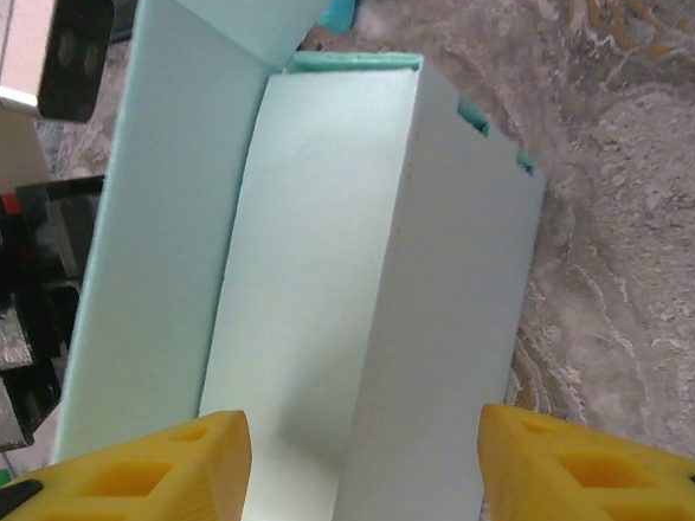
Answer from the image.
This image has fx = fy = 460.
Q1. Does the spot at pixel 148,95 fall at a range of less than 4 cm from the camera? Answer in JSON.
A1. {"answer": false}

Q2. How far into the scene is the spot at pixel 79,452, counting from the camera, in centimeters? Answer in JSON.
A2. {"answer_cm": 9.4}

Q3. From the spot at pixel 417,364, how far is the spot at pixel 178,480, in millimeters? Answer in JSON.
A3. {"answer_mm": 61}

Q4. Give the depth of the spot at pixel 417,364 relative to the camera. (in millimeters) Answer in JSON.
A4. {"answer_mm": 111}

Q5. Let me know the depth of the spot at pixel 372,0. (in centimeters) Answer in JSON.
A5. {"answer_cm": 23.9}

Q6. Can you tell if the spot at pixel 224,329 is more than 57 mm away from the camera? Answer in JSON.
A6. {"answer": true}

